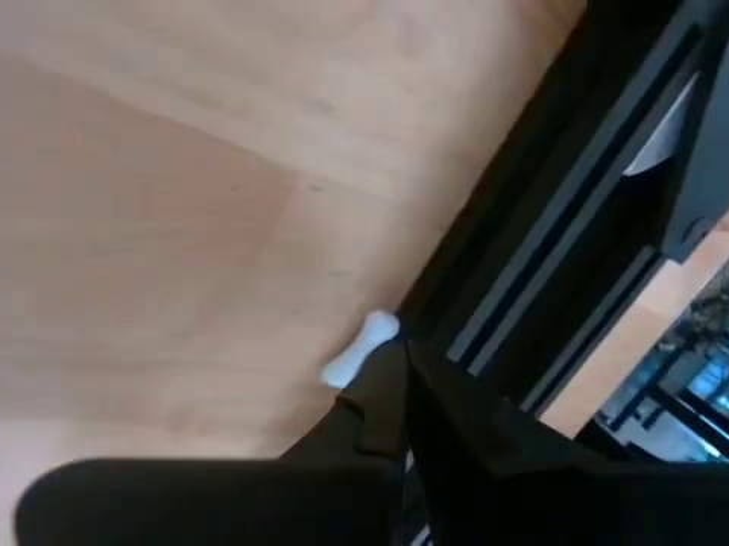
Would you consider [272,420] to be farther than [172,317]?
Yes

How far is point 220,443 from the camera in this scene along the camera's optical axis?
12.6 cm

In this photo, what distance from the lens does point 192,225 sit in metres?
0.090

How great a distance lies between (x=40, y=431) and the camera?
0.098 m

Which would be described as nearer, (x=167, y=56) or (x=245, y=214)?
(x=167, y=56)

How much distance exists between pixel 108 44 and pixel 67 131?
0.014 m

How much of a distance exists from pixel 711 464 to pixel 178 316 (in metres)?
0.089

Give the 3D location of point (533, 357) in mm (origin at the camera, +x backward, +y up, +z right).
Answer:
(-158, -27, 54)

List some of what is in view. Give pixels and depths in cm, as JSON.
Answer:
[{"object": "white bone", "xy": [378, 329], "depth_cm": 12.8}]

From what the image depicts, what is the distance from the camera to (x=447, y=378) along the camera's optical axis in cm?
8.4

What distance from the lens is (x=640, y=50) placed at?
0.099 metres

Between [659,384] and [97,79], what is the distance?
11.020 ft

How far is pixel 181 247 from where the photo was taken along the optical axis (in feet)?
0.300

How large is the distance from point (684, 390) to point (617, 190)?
11.474 ft

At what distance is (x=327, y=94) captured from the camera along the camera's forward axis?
0.293 ft

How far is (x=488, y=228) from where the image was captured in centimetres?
11.9

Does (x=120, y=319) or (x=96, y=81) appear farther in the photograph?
(x=120, y=319)

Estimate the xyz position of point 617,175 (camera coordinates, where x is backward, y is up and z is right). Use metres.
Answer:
(-0.115, 0.023, 0.058)
